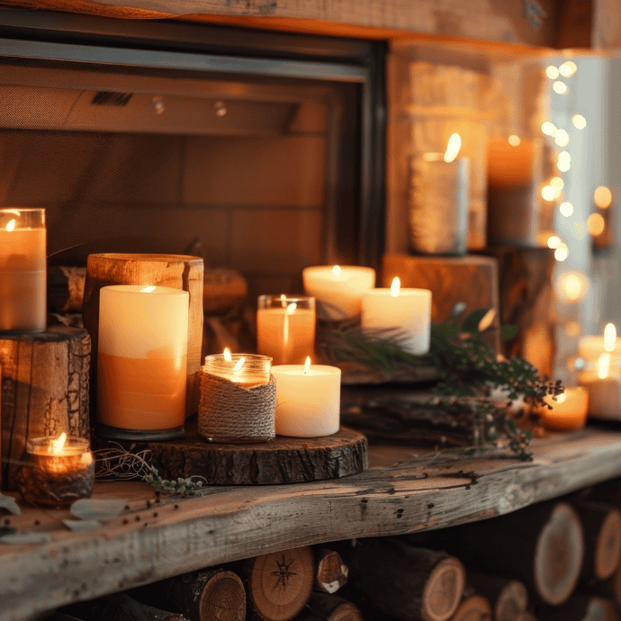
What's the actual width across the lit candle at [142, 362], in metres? 0.09 meters
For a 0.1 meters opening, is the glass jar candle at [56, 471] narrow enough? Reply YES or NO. YES
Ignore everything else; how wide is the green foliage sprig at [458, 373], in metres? 0.12 meters
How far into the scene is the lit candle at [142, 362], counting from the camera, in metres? 1.33 meters
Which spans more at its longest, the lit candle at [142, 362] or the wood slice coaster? The wood slice coaster
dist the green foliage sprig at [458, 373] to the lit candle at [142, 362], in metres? 0.42 meters
